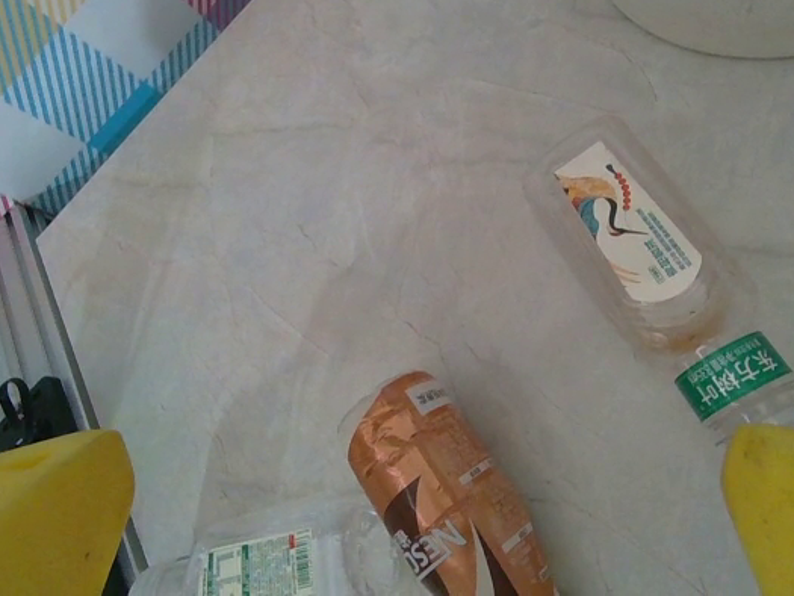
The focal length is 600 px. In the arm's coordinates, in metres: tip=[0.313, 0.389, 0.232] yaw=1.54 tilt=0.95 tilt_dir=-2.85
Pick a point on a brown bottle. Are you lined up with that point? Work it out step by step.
Brown bottle: pixel (455, 516)
Where the gripper would land if it went straight down: (614, 486)
Offset right in the picture: about -0.058 m
Offset up in the picture: about -0.011 m
Picture right, in the arm's axes = (cos(yaw), sin(yaw)) = (cos(1.54), sin(1.54)) = (0.031, 1.000)
Picture up, in the arm's axes = (-sin(yaw), cos(yaw)) = (-1.000, 0.031)
Move = offset right * picture right + offset up * picture up = -0.058 * (0.031, 1.000) + (-0.011) * (-1.000, 0.031) = (0.009, -0.058) m
New position = tip + move = (0.313, 0.389) + (0.009, -0.058) = (0.322, 0.331) m
Distance to move = sqrt(0.009^2 + (-0.058)^2) = 0.059 m
Lined up (within 0.02 m)? 0.059 >= 0.02, so no
